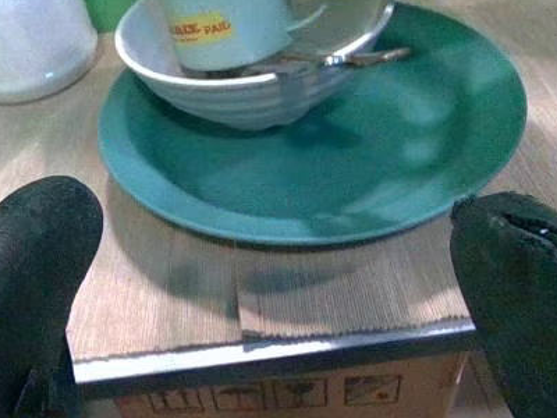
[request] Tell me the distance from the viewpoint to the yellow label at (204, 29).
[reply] 31.4 centimeters.
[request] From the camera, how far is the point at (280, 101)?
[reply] 28.9 centimeters.
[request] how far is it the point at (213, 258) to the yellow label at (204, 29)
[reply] 13.0 centimeters.
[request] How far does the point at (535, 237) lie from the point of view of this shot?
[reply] 8.3 centimeters.
